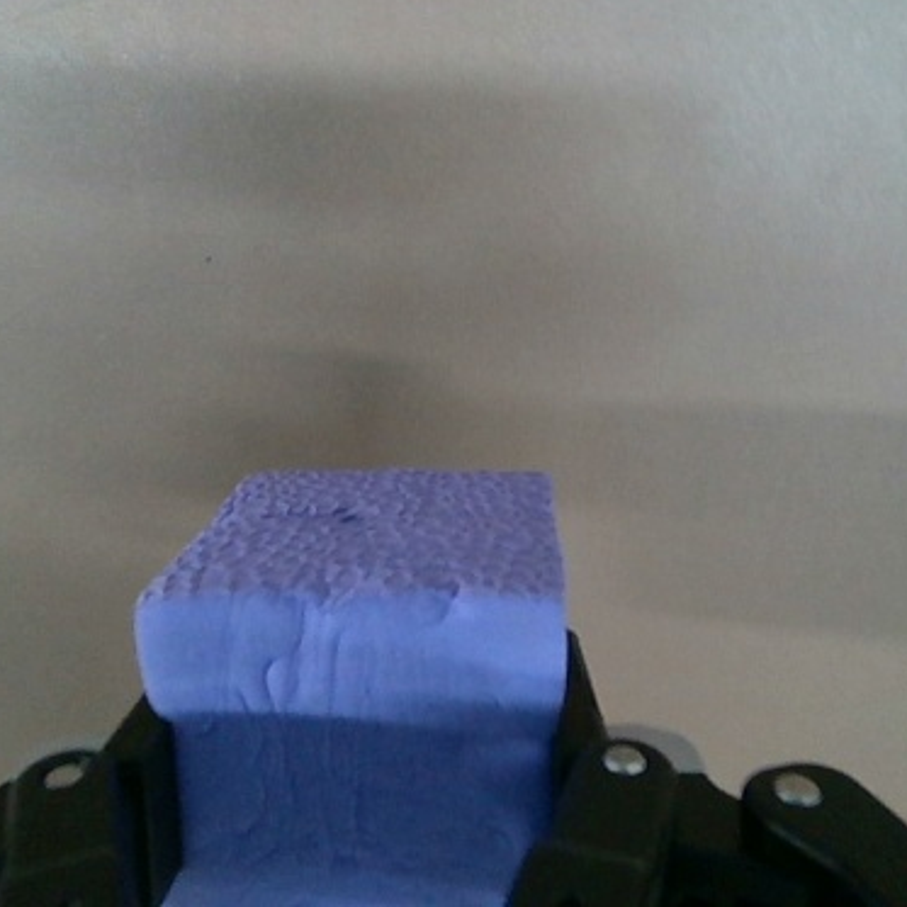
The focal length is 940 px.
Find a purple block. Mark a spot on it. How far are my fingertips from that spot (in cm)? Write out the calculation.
Where the fingertips would meet: pixel (379, 669), depth ≈ 16.4 cm
Purple block: pixel (351, 645), depth ≈ 11.6 cm
Ahead = object depth - fingertip depth = 11.6 - 16.4 = -4.8 cm
Right of the fingertips ≈ 0.0 cm
Down from the fingertips ≈ -2.0 cm
Straight-line distance = √(ahead² + right² + down²) = √((-4.8)² + 0.0² + (-2.0)²) = 5.2 cm
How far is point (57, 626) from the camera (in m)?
0.314
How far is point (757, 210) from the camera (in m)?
0.243
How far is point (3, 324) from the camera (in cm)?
29.1
